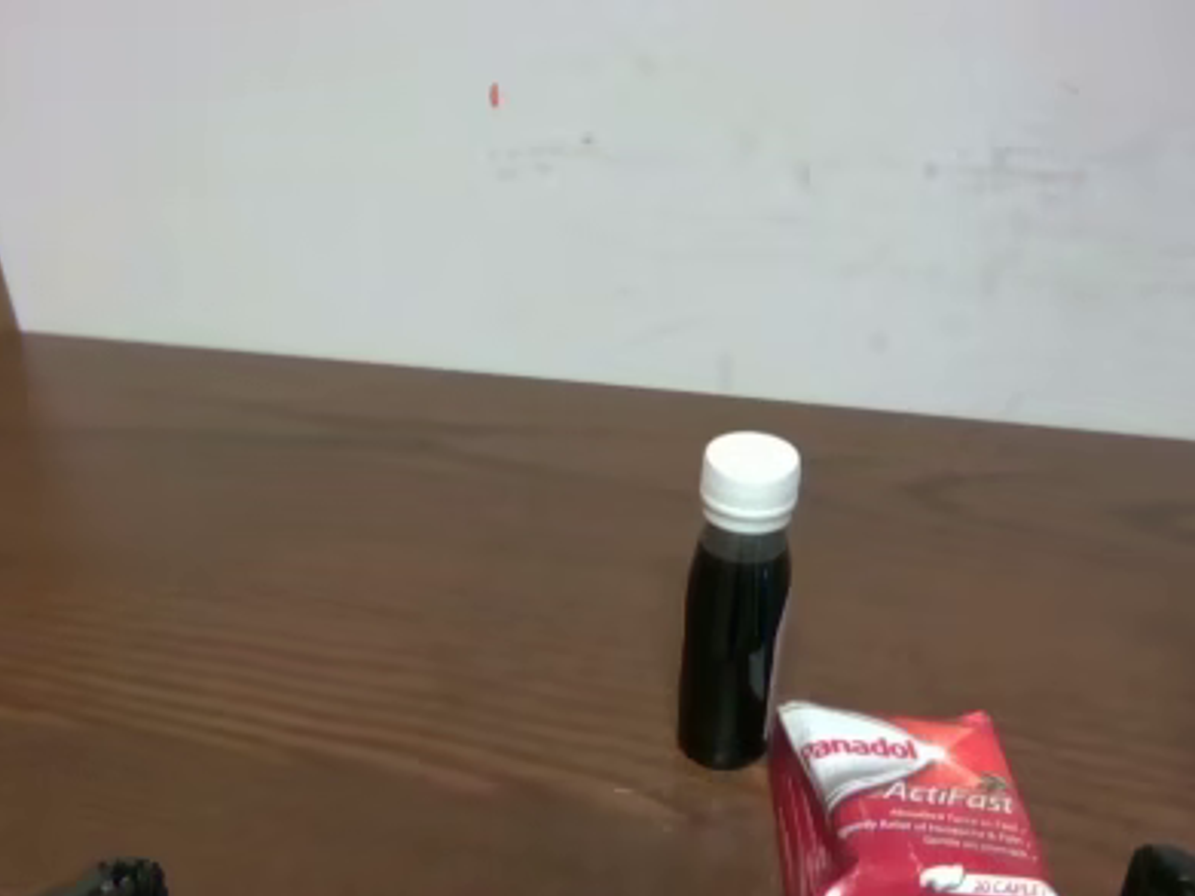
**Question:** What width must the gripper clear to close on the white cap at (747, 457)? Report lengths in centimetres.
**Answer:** 2.8 centimetres

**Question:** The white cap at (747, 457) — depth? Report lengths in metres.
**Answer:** 0.302 metres

